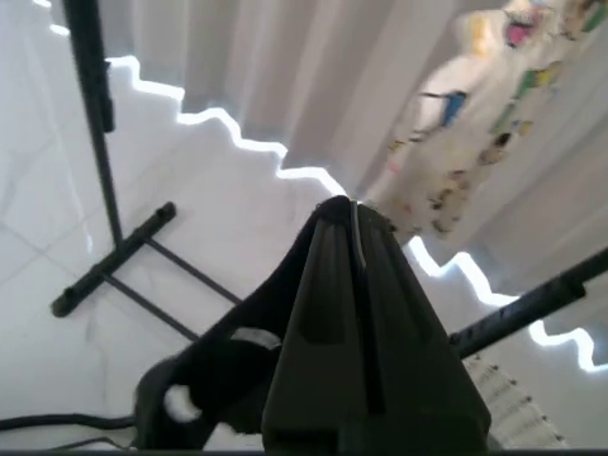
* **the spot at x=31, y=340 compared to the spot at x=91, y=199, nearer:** spot at x=31, y=340
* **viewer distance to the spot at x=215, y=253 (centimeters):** 114.8
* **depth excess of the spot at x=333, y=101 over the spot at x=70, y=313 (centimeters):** 31.8
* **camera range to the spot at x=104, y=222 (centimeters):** 110.8
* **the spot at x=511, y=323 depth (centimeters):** 53.3
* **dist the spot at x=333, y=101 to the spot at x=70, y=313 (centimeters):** 93.4
